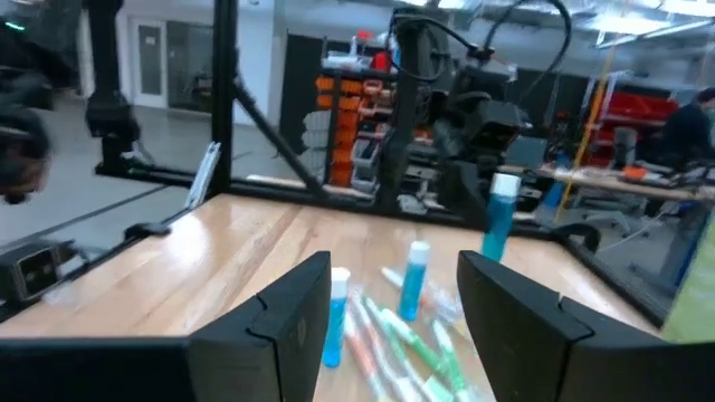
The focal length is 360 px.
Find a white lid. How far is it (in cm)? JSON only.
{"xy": [418, 257], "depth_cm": 39.4}
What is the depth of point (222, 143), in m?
0.741
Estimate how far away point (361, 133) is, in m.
2.752
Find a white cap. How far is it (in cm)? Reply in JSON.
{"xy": [339, 273], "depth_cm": 32.8}
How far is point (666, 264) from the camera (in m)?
2.627
